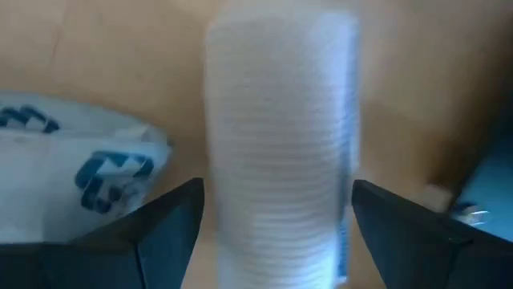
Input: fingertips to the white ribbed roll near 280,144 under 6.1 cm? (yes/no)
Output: yes
